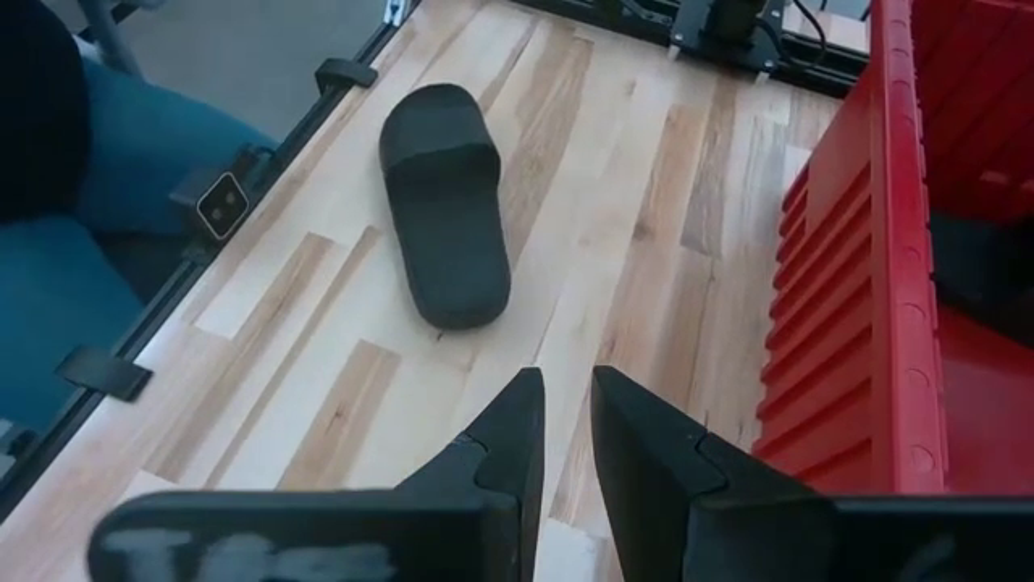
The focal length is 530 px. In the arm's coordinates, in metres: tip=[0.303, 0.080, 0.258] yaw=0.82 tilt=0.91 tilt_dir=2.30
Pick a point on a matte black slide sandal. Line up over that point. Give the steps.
Matte black slide sandal: pixel (440, 154)
Where the gripper would land: (489, 538)
Gap right in the picture ≈ -0.052 m
Gap up in the picture ≈ 0.274 m
Picture right, in the arm's axes = (cos(yaw), sin(yaw)) = (cos(0.82), sin(0.82)) = (0.682, 0.731)
Picture up, in the arm's axes = (-sin(yaw), cos(yaw)) = (-0.731, 0.682)
Move = gap right × picture right + gap up × picture up = -0.052 × (0.682, 0.731) + 0.274 × (-0.731, 0.682) = (-0.236, 0.149) m
Goal = tip + move = (0.303, 0.080) + (-0.236, 0.149) = (0.067, 0.229) m
Distance to move = √((-0.236)² + 0.149²) = 0.279 m
Lined up already (within 0.02 m)? 0.279 ≥ 0.02, so no
